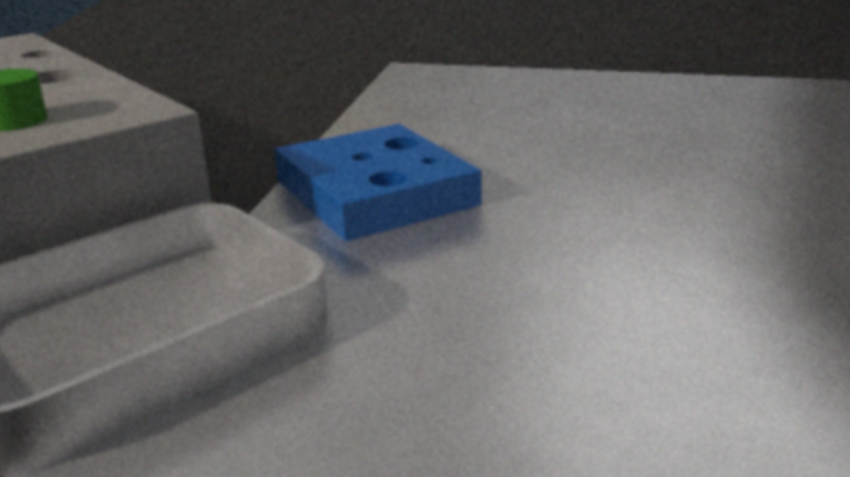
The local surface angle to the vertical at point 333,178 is 90 deg.
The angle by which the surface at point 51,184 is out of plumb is 0 deg.
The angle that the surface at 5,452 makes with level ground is 90 deg.
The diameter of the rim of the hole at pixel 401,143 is 0.7 inches.
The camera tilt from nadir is 63 deg.
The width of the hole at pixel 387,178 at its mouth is 0.7 inches.
